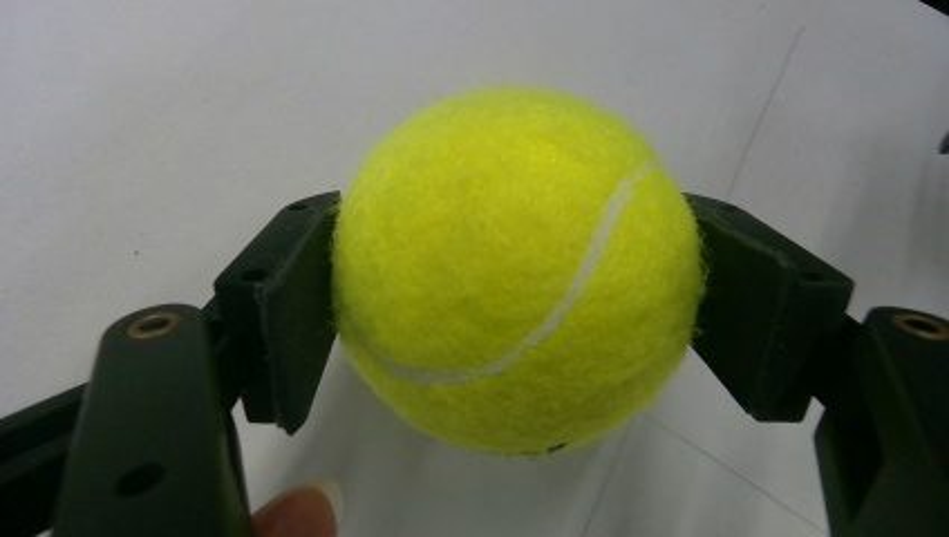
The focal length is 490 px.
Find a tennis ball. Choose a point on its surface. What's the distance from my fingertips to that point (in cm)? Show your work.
Where the fingertips would meet: at (495, 247), depth ~ 10.8 cm
Tennis ball: at (518, 283), depth ~ 7.6 cm
Ahead = object depth - fingertip depth = 7.6 - 10.8 = -3.2 cm
Right of the fingertips ~ 0.2 cm
Down from the fingertips ~ 0.7 cm
Total distance = sqrt(ahead**2 + right**2 + down**2) = sqrt((-3.2)**2 + 0.2**2 + 0.7**2) = 3.3 cm
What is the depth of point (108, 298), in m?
0.12
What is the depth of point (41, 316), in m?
0.12
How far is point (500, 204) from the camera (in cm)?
7.6
